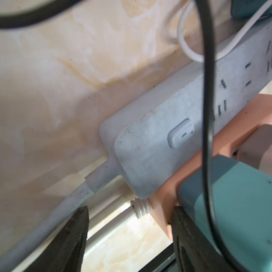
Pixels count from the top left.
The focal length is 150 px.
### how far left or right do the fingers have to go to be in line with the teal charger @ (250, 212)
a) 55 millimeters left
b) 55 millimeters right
b

